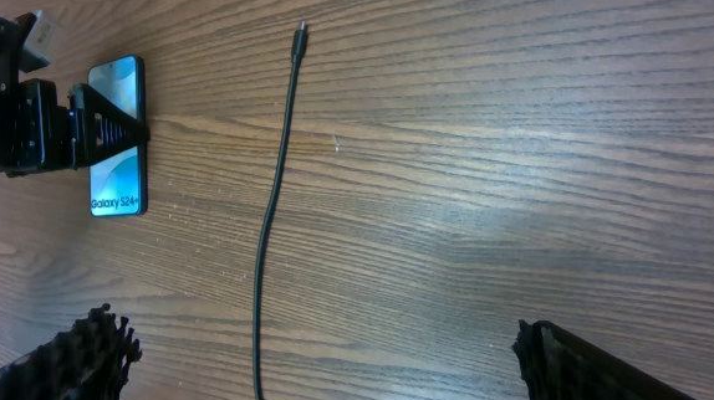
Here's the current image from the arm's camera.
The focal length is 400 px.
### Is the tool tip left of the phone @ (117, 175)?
no

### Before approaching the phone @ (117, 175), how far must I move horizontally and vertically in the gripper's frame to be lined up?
0.211 metres left and 0.078 metres down.

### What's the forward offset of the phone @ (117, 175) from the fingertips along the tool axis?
0.291 metres forward.

